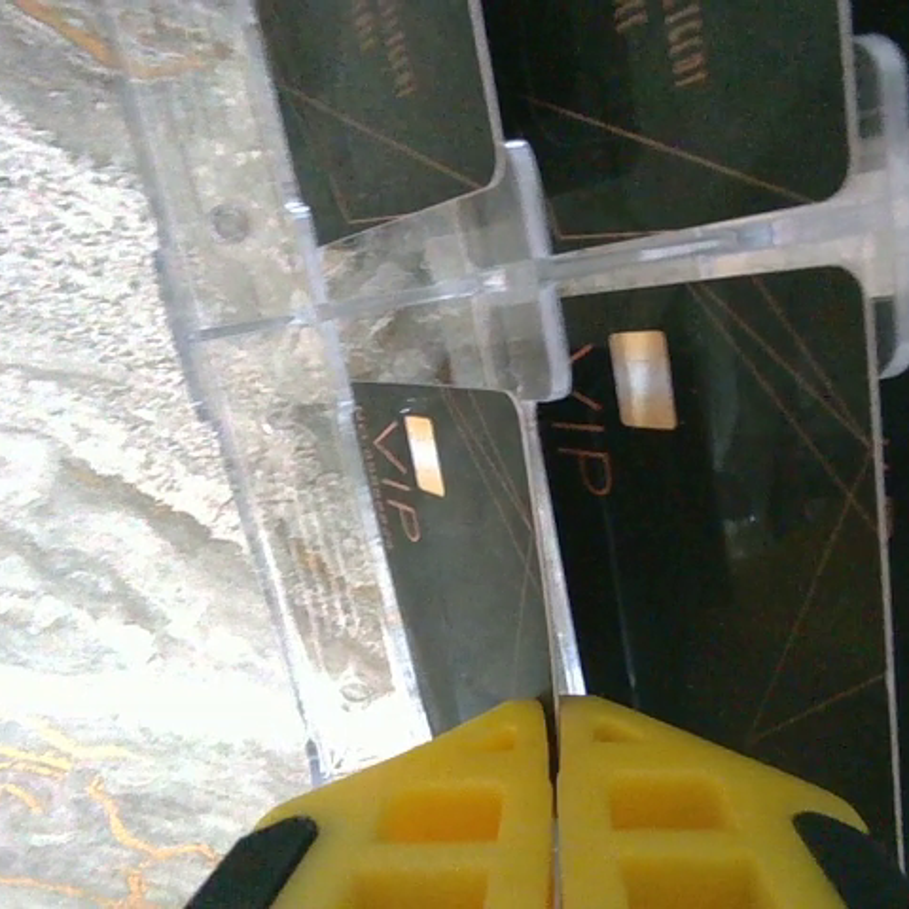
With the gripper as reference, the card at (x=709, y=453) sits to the right.
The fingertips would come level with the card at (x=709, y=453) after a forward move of 1 centimetre.
